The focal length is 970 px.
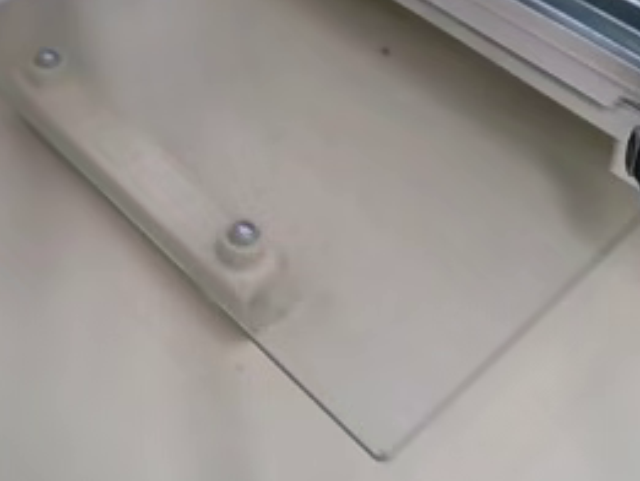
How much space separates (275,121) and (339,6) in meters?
0.07

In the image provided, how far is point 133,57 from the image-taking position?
365 millimetres

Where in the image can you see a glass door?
(297, 256)

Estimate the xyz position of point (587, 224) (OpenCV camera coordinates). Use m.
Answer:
(0.085, -0.006, 0.315)

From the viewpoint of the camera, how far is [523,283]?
301 mm

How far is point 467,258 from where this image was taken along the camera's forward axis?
0.31m

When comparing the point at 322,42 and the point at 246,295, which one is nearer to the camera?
the point at 246,295

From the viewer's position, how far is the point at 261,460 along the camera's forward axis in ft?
0.87

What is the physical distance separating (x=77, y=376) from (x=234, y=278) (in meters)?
0.06

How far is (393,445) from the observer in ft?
0.88

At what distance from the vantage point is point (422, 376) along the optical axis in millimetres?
281

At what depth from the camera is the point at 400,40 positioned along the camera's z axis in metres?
0.37

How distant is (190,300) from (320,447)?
60 millimetres

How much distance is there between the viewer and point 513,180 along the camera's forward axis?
12.85 inches

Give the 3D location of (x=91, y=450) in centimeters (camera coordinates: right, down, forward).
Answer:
(-6.2, 5.6, 26.6)

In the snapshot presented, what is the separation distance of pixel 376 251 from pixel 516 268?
0.140 ft

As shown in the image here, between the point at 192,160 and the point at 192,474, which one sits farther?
the point at 192,160
